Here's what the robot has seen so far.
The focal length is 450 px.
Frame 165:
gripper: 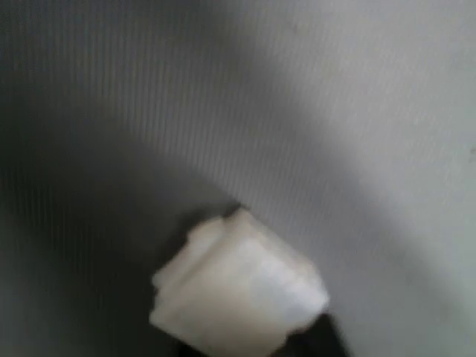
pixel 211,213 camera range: 9.5 centimetres
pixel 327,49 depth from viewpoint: 8.3 centimetres
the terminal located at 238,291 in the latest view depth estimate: 9.2 centimetres
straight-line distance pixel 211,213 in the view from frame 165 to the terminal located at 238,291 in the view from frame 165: 1.7 centimetres
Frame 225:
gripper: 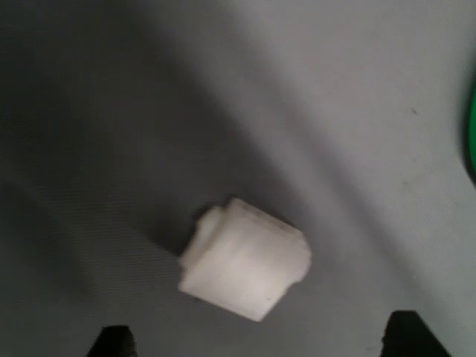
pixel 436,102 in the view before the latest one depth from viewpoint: 9.0 centimetres
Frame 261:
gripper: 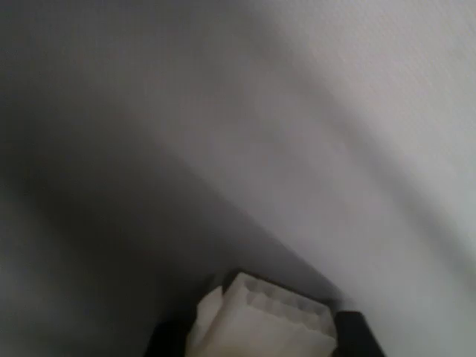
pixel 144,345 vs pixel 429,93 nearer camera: pixel 429,93
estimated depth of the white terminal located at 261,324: 11.1 centimetres
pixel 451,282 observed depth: 11.8 centimetres
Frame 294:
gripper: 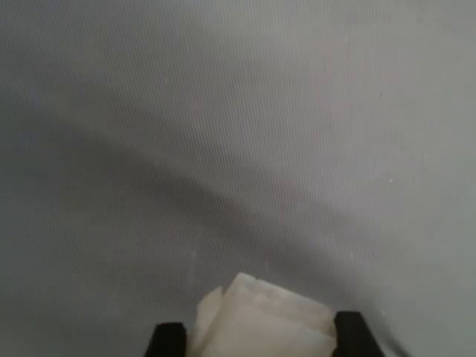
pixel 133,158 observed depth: 15.9 centimetres
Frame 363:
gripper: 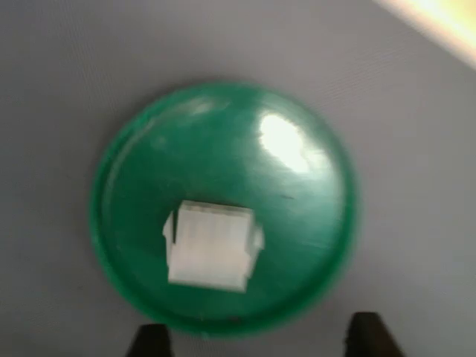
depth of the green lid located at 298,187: 16.6 centimetres
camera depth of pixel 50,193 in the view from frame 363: 16.6 centimetres
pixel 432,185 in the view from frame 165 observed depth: 9.9 centimetres
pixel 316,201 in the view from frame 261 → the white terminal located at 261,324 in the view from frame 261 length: 3.4 centimetres
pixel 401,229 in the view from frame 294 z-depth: 18.4 centimetres
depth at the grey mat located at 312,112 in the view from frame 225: 11.3 centimetres
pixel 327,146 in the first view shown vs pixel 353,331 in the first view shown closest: pixel 327,146 in the first view shown
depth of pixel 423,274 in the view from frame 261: 11.6 centimetres
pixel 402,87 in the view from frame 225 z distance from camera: 11.4 centimetres
